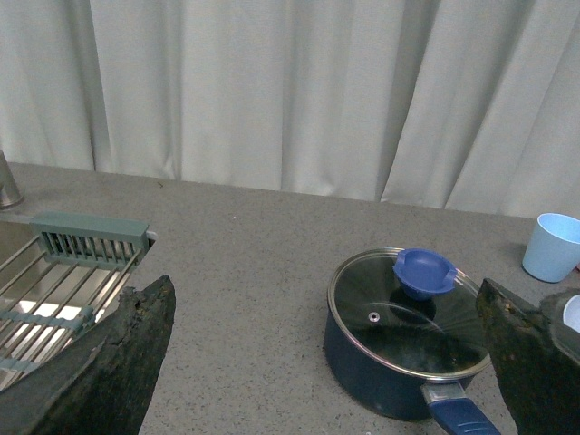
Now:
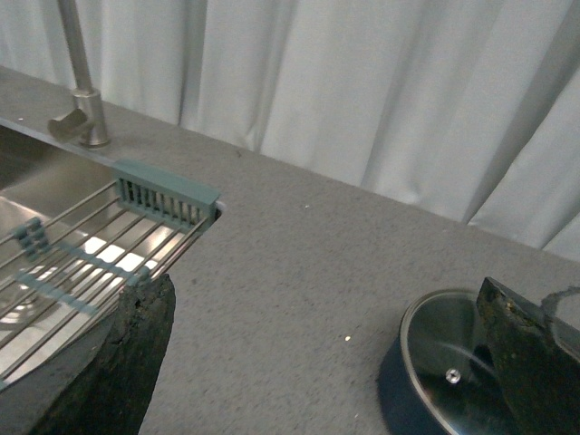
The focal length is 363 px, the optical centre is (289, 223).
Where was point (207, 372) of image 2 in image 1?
[167, 384]
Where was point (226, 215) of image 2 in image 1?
[158, 242]
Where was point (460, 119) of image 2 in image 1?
[348, 111]
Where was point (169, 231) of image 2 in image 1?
[106, 273]
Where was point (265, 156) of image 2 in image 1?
[187, 181]
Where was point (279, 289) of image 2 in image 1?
[222, 295]
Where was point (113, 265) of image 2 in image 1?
[53, 317]
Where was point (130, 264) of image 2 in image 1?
[71, 313]
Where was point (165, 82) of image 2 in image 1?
[70, 130]
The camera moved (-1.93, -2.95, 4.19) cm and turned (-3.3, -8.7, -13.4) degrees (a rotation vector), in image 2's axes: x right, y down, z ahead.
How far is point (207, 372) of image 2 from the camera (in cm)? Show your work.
Same point in image 1: (167, 384)
Lens distortion: small
Without the rotation = (167, 384) rotated by (3.3, 8.7, 13.4) degrees = (198, 329)
Parallax in y = 329 − 372 = -43 px
Pixels from centre = 329 − 223 = 106 px
Depth = (focal length × move down − pixels from centre × move ahead) ÷ parallax = (363 × (-2.95) − 106 × 4.19) ÷ (-43) = (-1070.85 − 444.14) ÷ (-43) = -1514.99 ÷ (-43) = 35.2 cm
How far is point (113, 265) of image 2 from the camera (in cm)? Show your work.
Same point in image 1: (53, 317)
Lens distortion: small
Without the rotation = (53, 317) rotated by (3.3, 8.7, 13.4) degrees = (115, 243)
Parallax in y = 243 − 265 = -22 px
Pixels from centre = 243 − 223 = 20 px
Depth = (focal length × move down − pixels from centre × move ahead) ÷ parallax = (363 × (-2.95) − 20 × 4.19) ÷ (-22) = (-1070.85 − 83.8) ÷ (-22) = -1154.65 ÷ (-22) = 52.5 cm
